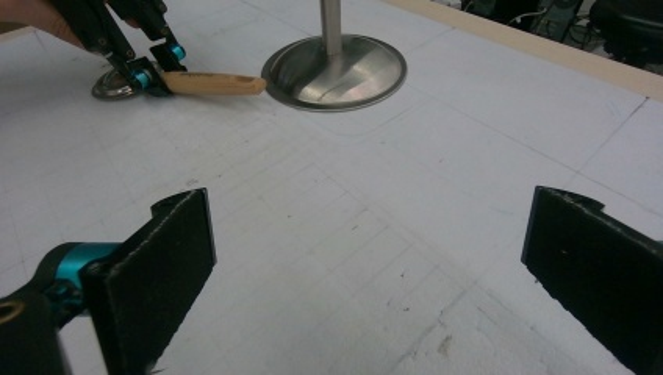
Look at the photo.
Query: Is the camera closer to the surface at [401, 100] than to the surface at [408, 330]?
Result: no
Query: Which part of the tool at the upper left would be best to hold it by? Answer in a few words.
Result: Its wooden handle
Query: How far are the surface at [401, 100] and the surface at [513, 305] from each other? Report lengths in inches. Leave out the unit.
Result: 7.6
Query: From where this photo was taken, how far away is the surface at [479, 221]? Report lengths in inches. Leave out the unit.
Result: 8.5
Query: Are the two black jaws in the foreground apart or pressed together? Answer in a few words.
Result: Apart, with a wide gap
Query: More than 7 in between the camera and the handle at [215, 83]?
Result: yes
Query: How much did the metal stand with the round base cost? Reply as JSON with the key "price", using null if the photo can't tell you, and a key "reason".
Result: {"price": null, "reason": "The photo doesn't show what the stand cost."}
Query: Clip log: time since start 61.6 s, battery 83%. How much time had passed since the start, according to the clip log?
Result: The log says 61.6 s had passed since the start.
